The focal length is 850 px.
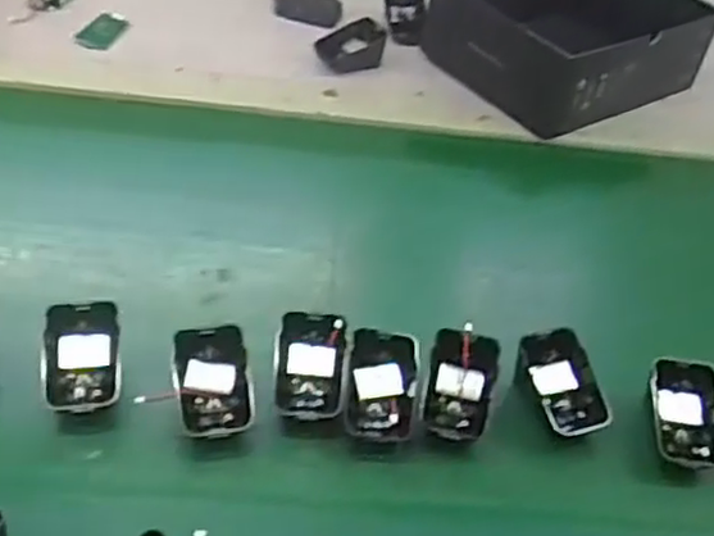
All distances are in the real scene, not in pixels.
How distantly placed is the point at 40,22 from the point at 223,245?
0.372 meters

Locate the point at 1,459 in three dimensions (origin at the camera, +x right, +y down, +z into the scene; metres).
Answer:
(-0.211, 0.114, 0.513)

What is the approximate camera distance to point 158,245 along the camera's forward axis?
64.5cm

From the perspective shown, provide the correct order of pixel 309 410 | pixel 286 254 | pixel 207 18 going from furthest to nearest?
1. pixel 207 18
2. pixel 286 254
3. pixel 309 410

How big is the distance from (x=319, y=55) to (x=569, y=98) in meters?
0.251

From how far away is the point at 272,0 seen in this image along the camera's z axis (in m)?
0.941

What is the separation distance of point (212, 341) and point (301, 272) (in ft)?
0.380

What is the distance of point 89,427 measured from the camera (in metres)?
0.518

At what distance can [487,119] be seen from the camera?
31.51 inches

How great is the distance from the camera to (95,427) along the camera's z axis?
1.699 ft

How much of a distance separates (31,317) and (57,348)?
5.4 cm

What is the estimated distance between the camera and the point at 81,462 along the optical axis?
1.683 feet

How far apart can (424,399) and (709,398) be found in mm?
187

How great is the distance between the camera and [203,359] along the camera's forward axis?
529 millimetres

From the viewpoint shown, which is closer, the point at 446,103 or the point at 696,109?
the point at 446,103

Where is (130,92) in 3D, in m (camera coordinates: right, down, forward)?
(-0.207, -0.159, 0.775)

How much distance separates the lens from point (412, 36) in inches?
35.68

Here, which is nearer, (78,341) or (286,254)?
(78,341)

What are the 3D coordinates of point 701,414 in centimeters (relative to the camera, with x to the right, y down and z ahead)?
(22.4, 9.5, 54.7)

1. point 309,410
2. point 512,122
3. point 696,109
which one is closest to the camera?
point 309,410

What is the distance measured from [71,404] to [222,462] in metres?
0.095

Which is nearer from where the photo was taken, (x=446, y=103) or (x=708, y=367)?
(x=708, y=367)

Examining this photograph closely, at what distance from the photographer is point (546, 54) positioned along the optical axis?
0.763 metres
